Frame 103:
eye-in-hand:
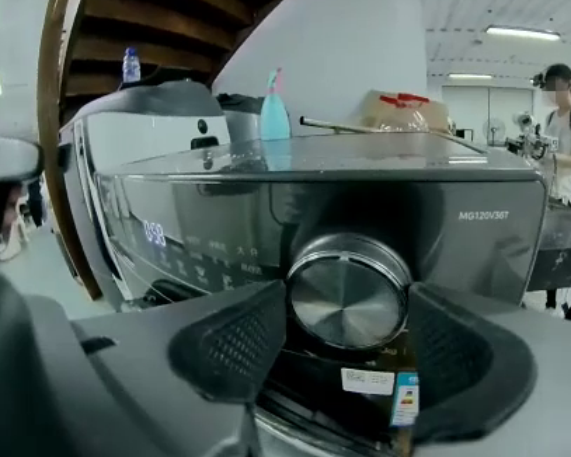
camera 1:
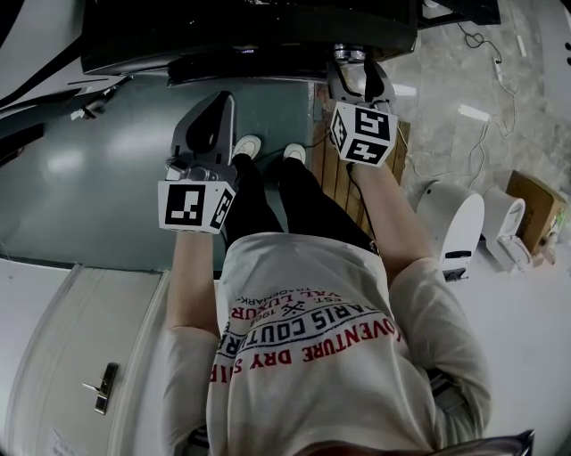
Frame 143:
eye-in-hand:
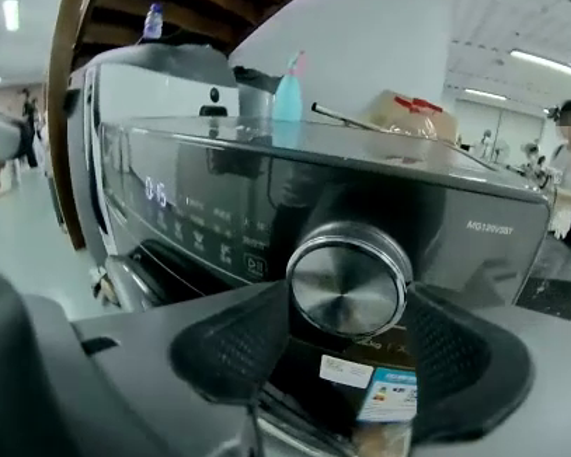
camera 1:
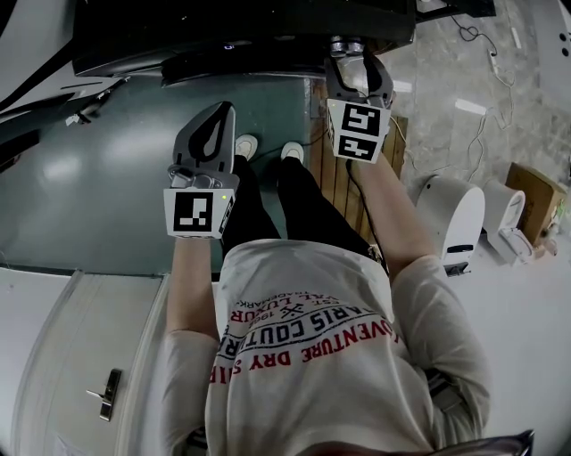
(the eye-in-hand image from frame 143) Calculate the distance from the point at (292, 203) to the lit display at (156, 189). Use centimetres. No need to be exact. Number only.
14
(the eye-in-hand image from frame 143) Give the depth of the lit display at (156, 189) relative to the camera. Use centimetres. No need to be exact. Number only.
19
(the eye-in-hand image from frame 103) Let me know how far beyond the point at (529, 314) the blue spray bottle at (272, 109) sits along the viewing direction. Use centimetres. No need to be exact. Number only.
49
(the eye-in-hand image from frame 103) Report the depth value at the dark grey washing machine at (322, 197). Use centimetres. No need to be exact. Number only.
10
